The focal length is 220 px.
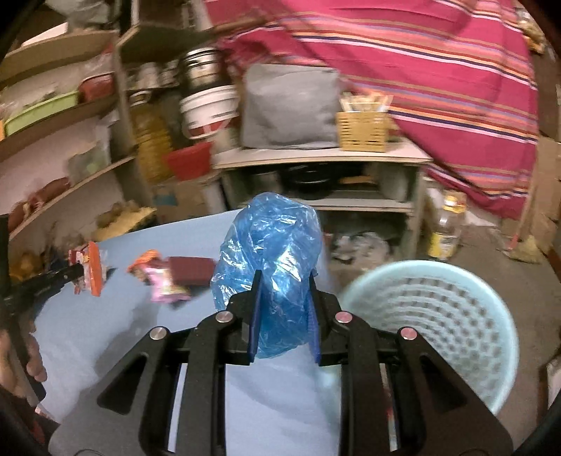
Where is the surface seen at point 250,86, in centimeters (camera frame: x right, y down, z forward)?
(-11.6, -54.4, 73.0)

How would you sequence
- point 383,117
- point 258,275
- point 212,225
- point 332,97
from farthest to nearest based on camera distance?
point 332,97, point 383,117, point 212,225, point 258,275

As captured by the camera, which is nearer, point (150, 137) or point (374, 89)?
point (374, 89)

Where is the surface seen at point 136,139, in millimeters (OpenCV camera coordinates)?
(-672, -395, 797)

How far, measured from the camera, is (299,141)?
766mm

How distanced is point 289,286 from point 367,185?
0.836m

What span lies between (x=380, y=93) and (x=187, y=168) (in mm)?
880

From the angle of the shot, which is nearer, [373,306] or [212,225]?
[373,306]

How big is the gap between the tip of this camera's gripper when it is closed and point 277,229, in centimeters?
3.3

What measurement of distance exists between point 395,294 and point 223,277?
262 mm

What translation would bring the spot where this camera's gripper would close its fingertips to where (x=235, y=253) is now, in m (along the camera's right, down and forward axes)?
(-0.030, -0.017, 0.009)

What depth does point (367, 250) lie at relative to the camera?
867 millimetres

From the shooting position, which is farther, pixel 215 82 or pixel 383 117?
pixel 215 82

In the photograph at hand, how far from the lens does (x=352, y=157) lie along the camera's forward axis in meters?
0.621

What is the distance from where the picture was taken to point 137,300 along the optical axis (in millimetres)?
306

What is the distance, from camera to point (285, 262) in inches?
4.64

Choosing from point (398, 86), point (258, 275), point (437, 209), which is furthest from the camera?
point (437, 209)

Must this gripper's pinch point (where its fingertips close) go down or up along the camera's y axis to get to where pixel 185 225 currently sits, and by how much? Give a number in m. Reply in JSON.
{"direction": "up", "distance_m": 0.031}

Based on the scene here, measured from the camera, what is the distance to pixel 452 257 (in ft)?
2.782

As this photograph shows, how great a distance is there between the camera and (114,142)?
0.736 metres

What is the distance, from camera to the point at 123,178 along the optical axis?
0.853m

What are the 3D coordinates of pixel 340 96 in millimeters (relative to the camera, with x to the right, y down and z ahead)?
(209, -435, 631)

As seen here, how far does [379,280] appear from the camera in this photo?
257 millimetres

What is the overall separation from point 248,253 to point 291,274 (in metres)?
0.032

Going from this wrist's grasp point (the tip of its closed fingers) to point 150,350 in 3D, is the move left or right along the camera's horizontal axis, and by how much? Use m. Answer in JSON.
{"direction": "left", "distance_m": 0.043}

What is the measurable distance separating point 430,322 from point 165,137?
4.055ft

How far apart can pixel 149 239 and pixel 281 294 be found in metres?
0.507
